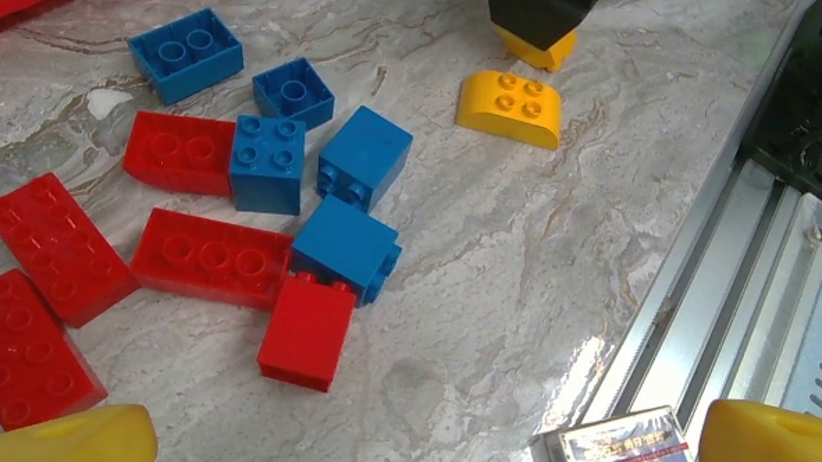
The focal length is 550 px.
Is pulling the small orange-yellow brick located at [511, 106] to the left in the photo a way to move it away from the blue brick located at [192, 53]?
No.
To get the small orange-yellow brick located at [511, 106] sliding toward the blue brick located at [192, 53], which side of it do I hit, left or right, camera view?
Right.
